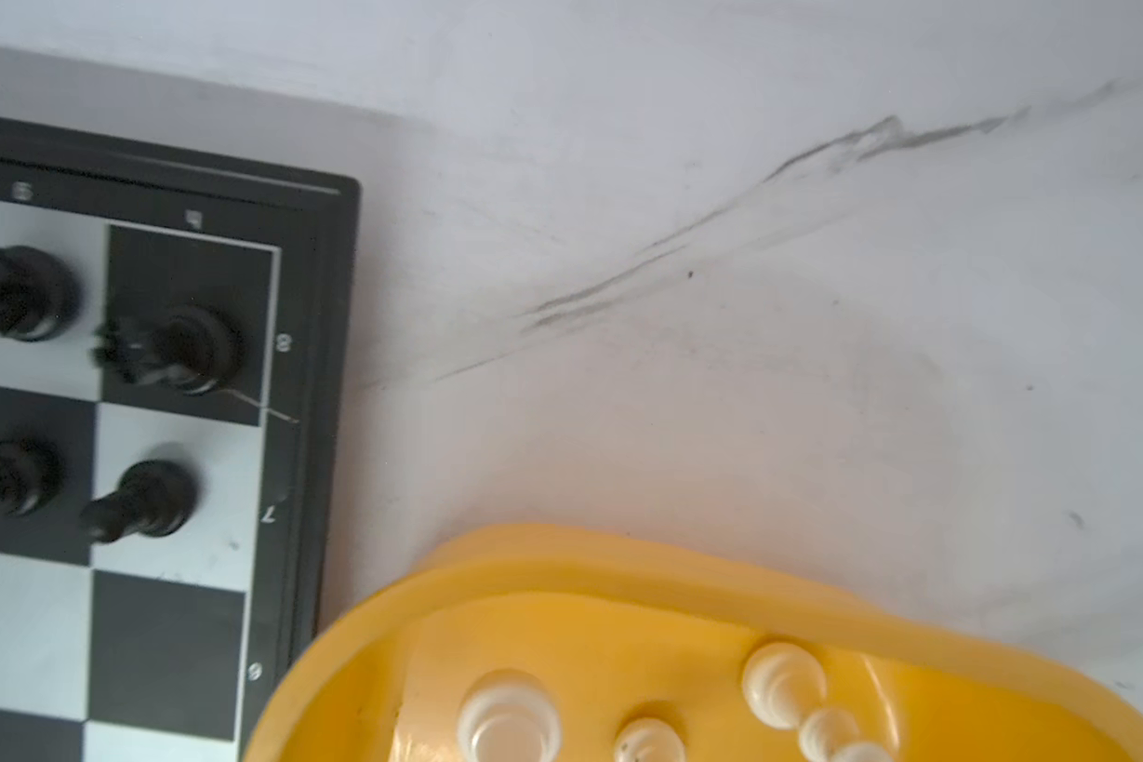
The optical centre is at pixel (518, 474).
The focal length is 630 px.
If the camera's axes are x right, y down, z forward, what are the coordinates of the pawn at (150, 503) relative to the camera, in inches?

-2.8, 0.3, 5.0

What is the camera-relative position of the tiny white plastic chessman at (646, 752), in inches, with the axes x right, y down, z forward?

1.4, 2.7, 6.1

